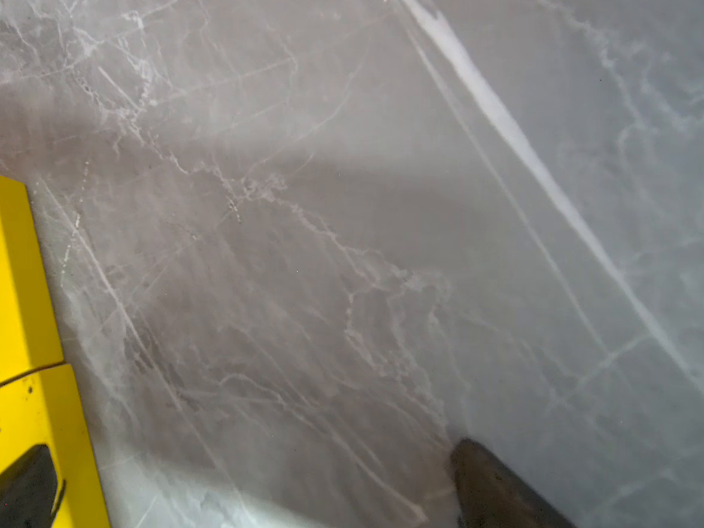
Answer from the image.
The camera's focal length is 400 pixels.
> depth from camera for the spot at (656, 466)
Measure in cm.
About 11.2 centimeters
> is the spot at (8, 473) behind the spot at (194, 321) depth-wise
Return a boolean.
False
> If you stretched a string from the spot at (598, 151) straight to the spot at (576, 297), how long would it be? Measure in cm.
About 3.4 centimeters
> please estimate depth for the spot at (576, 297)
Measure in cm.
About 11.5 centimeters
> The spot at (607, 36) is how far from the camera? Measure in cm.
About 11.9 centimeters
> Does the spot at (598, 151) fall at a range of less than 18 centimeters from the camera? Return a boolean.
True
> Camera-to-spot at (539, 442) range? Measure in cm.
About 11.3 centimeters
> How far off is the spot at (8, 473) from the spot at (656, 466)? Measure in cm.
About 14.1 centimeters
